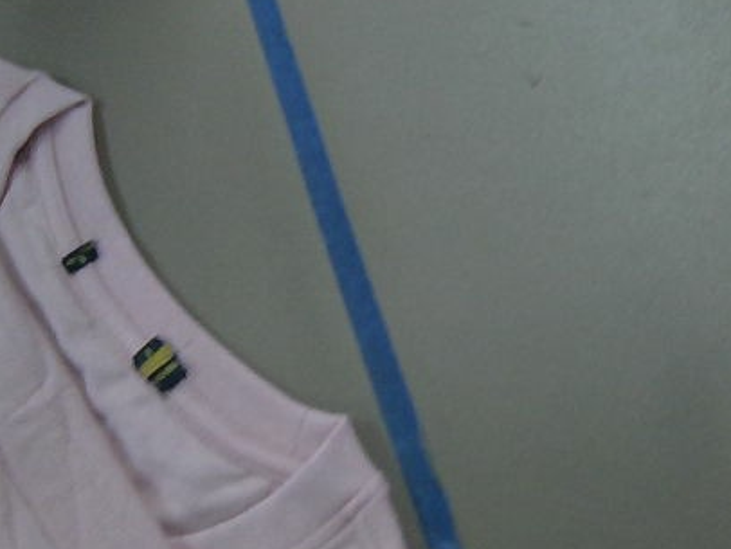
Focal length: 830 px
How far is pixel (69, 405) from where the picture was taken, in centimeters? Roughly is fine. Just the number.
27

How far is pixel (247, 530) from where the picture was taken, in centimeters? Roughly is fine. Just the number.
24

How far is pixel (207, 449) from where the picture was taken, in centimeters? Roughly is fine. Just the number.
25

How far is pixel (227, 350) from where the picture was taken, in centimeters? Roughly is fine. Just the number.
26

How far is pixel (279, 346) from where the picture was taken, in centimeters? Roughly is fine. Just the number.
26

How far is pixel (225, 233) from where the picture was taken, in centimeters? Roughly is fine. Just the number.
28

